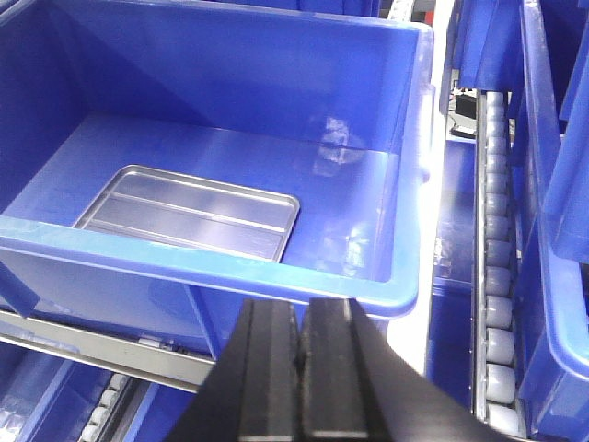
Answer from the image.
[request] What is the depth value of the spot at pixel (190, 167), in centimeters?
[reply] approx. 57.7 cm
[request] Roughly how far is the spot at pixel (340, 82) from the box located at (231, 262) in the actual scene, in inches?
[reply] approx. 12.8 in
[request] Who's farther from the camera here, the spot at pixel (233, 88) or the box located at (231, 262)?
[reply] the spot at pixel (233, 88)
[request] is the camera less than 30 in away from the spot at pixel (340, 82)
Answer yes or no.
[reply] yes
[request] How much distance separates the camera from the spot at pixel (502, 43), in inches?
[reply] approx. 24.5 in
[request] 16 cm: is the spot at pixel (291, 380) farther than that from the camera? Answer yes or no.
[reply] no
